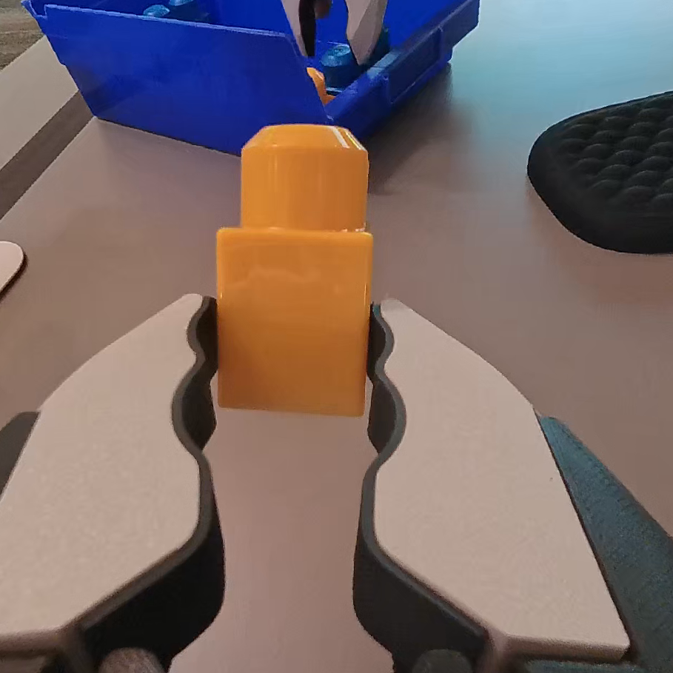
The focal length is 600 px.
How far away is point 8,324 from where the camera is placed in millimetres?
360

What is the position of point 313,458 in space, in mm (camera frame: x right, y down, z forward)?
(-12, 56, 270)

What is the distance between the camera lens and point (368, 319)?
12.2 centimetres

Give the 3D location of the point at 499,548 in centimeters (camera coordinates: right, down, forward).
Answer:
(1.9, 2.6, 7.3)

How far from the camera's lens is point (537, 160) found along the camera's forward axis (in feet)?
1.238

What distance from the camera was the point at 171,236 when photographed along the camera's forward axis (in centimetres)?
40.1

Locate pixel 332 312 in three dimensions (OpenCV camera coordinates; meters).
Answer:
(-0.001, -0.005, 0.121)

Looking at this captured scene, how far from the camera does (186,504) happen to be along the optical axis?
7.5 centimetres

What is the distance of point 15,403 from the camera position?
1.032 ft

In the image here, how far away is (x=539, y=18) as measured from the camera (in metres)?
0.545

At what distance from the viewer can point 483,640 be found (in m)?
0.063

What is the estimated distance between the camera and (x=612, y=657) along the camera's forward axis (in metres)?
0.063
